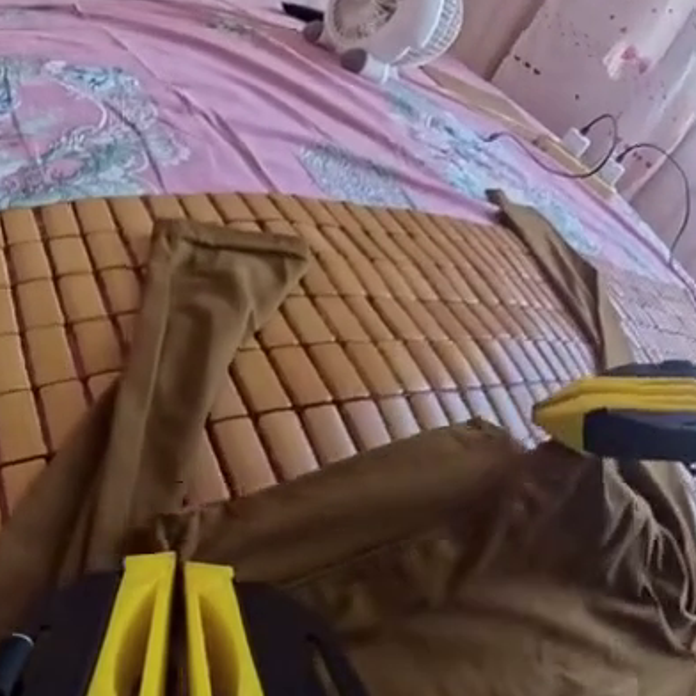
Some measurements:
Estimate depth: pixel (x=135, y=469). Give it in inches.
Pixel (x=135, y=469) sits about 7.2 in away.

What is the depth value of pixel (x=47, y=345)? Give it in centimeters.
That's 22.0 cm.

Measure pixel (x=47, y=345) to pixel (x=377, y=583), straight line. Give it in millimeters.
Approximately 194 mm.

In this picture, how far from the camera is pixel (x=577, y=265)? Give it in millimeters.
It's roughly 611 mm from the lens.

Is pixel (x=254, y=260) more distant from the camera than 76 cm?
no

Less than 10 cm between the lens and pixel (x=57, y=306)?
no

